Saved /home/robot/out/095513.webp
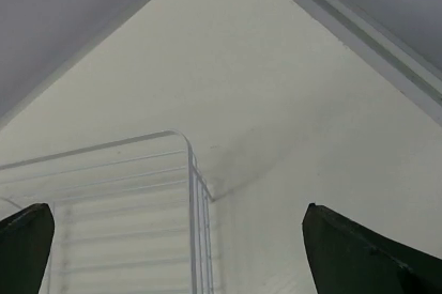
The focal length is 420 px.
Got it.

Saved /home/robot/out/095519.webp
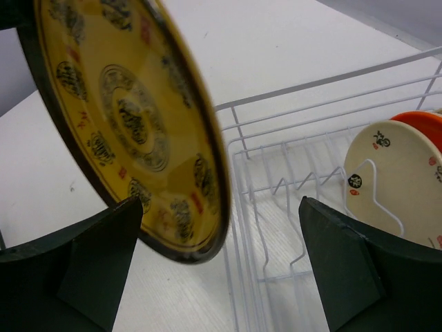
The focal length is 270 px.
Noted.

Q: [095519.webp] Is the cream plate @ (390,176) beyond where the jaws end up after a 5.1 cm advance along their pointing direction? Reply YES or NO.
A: YES.
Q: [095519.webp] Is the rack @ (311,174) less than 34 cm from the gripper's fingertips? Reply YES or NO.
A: YES.
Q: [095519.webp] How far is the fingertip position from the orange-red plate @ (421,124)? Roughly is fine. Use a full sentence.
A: Distance from the claw tips to the orange-red plate @ (421,124) is estimated at 21 cm.
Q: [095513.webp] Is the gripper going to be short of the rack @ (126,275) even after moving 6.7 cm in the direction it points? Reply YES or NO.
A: YES.
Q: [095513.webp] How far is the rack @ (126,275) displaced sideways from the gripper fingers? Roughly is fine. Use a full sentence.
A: The horizontal offset in the image from the tool tip to the rack @ (126,275) is 5 cm to the left.
